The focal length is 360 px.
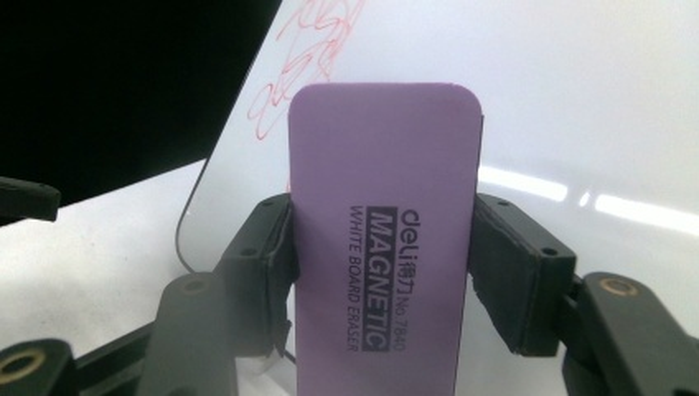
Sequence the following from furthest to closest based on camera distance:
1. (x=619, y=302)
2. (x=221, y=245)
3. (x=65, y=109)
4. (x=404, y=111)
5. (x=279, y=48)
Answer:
(x=65, y=109) → (x=279, y=48) → (x=221, y=245) → (x=404, y=111) → (x=619, y=302)

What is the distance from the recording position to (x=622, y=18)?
15.8 cm

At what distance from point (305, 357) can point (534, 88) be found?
0.16 meters

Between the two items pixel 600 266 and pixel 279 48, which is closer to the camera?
pixel 600 266

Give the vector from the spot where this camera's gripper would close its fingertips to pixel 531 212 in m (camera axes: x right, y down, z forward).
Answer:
(0.071, 0.000, 0.043)

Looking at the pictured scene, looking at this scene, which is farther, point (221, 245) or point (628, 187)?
point (221, 245)

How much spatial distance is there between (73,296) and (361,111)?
12.35 inches

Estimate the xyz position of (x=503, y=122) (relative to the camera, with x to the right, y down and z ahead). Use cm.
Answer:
(7.5, -3.6, 17.2)

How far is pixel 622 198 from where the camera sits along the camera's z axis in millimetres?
140

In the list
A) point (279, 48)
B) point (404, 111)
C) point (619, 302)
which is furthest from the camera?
point (279, 48)

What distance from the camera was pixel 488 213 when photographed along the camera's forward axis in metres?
0.09

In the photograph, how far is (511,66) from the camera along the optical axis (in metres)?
0.18

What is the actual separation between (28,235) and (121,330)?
0.644 ft

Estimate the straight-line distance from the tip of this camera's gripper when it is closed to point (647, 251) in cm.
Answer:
10.5

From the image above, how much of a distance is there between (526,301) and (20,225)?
18.91 inches

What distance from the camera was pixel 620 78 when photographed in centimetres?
15.1

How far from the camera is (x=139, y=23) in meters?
0.75

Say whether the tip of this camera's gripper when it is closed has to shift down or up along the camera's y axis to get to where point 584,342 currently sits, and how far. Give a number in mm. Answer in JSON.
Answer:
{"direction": "down", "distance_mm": 19}

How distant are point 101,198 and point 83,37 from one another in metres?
0.51

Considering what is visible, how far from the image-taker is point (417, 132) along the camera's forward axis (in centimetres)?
8.1

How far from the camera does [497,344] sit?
0.488 ft

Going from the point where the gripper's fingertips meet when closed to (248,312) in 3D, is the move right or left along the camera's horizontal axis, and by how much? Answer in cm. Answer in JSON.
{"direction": "left", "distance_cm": 2.8}

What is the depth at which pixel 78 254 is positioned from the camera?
325 mm

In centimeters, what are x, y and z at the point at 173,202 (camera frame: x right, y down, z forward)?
(-19.8, 0.5, 40.4)

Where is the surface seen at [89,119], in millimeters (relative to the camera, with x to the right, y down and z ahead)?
(-563, -169, 772)

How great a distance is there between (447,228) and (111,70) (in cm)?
89.8

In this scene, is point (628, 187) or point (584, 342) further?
point (628, 187)
